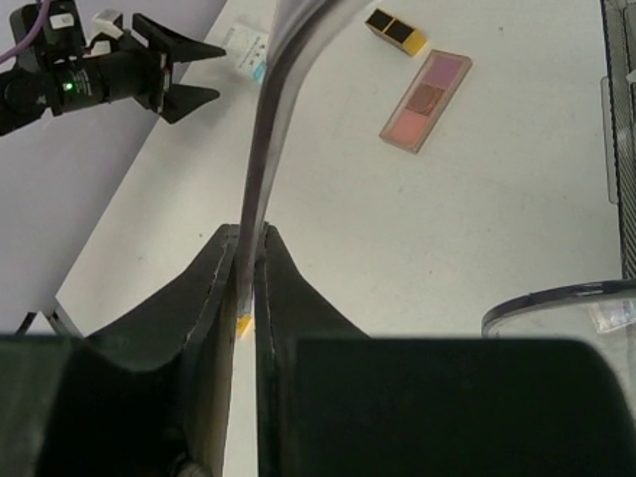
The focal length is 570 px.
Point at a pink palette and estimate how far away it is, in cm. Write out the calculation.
Pixel: (441, 74)
Opposite edges: (398, 145), (454, 54)
Size in pixels = sqrt((454 - 398)^2 + (145 - 54)^2) = 107 px
Actual size ≈ 10.4 cm
Depth = focal length * actual size / size in pixels = 570 * 10.4 / 107 = 55.4 cm
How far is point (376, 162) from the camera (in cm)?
56.5
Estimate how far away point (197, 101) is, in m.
0.730
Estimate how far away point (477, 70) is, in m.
0.531
